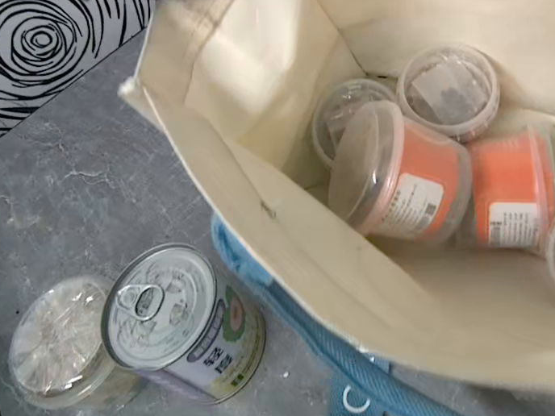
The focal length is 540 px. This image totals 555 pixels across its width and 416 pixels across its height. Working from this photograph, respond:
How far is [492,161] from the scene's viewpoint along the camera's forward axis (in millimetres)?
320

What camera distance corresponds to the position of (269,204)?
0.241m

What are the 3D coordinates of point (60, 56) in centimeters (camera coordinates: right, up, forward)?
(-25.2, 17.4, 68.8)

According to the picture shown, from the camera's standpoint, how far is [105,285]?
40.4 centimetres

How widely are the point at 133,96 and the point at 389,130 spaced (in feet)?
0.449

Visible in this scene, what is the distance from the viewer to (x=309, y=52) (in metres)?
0.316

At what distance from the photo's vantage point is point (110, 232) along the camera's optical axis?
0.513m

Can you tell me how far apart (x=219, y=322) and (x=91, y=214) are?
0.229 m

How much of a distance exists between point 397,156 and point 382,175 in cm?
1.3

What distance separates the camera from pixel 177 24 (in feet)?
0.885

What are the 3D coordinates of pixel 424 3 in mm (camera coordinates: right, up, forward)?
(94, 121, 320)

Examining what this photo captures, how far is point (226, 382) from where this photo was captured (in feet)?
1.261

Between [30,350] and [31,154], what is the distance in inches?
10.20

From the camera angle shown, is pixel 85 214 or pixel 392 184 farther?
pixel 85 214

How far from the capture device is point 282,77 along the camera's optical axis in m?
0.303

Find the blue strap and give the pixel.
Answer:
(367, 410)

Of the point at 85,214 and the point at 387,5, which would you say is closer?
the point at 387,5
